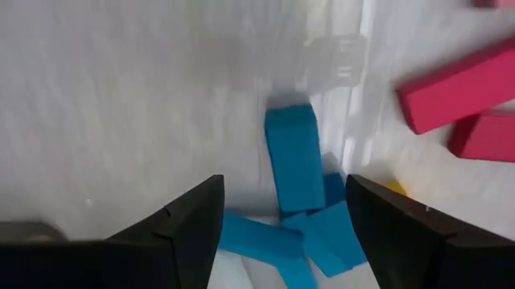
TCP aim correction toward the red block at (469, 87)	Right by 0.11 metres; up by 0.04 metres.
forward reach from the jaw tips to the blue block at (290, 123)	0.05 metres.
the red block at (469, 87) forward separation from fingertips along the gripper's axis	0.05 metres.
